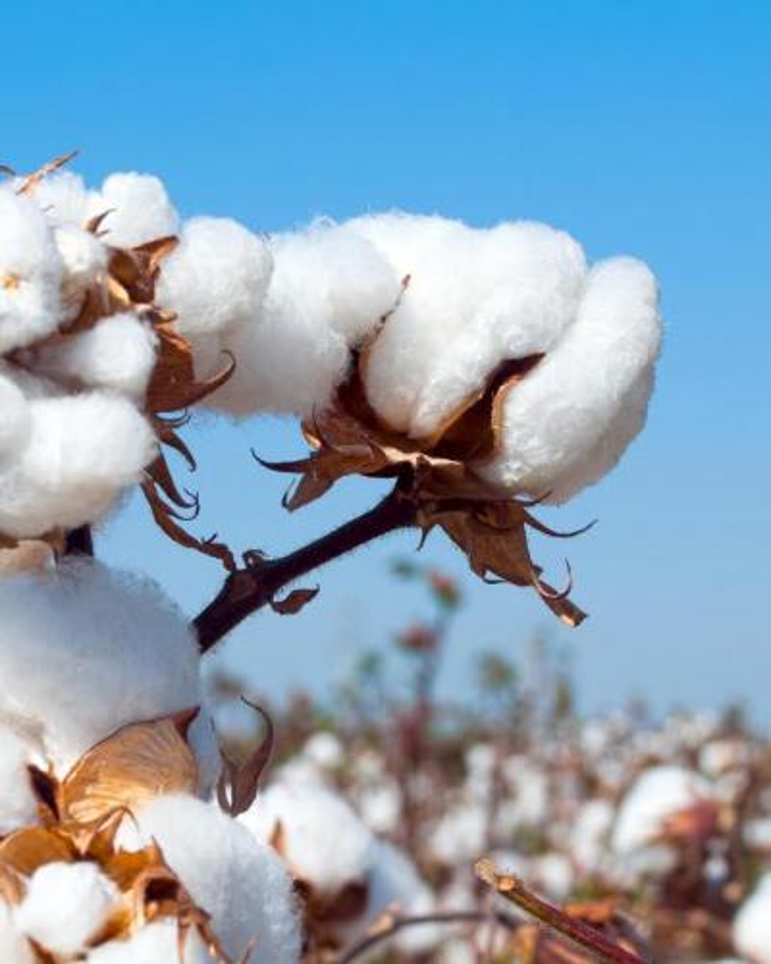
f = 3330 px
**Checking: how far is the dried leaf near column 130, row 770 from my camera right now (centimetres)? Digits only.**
56.4

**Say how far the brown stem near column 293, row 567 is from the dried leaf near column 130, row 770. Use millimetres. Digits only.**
64

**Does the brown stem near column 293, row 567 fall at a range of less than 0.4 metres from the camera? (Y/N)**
N.

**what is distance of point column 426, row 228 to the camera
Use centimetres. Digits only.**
60.7

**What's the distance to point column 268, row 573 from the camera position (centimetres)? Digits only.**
60.7

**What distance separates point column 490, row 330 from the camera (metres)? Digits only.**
0.591

